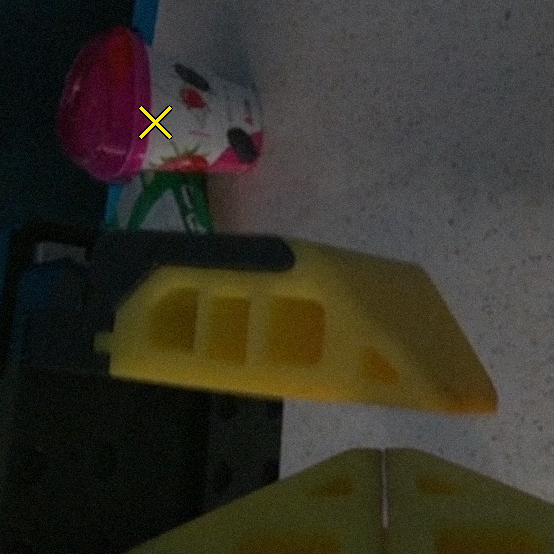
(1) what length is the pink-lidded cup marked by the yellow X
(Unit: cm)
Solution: 12.7 cm.
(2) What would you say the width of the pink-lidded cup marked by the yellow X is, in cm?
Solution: 8.5 cm.
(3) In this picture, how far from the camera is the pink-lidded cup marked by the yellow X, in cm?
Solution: 43.0 cm.
